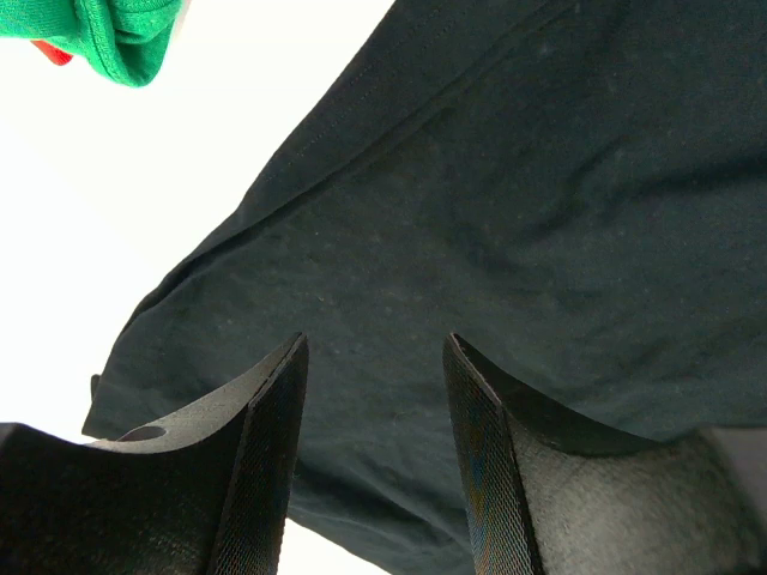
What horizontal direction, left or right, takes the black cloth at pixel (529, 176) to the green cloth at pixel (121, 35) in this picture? Left.
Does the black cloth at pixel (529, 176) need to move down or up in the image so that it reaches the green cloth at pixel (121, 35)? Up.
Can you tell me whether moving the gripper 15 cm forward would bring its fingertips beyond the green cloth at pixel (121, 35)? Yes.
